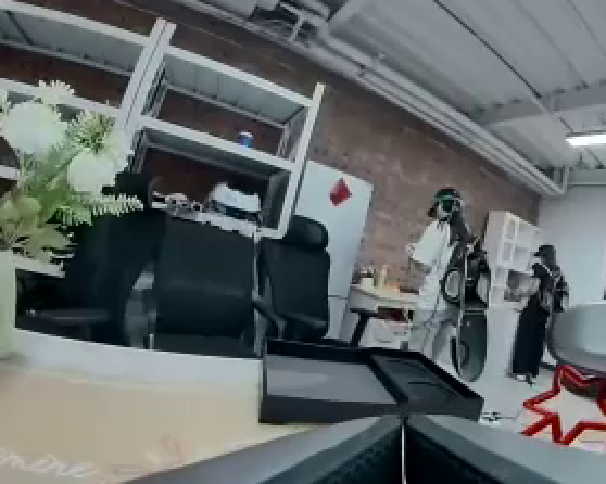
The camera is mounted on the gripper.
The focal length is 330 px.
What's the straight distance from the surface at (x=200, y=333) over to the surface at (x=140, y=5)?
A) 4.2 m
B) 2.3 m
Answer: B) 2.3 m
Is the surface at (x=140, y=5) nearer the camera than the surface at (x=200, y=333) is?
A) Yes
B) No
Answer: B) No
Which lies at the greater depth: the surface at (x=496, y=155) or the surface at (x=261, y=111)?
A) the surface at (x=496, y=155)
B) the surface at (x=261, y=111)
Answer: A) the surface at (x=496, y=155)
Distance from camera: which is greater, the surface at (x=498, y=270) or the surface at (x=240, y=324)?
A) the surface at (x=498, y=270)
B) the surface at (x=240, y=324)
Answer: A) the surface at (x=498, y=270)
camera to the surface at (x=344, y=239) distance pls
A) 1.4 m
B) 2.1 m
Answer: B) 2.1 m
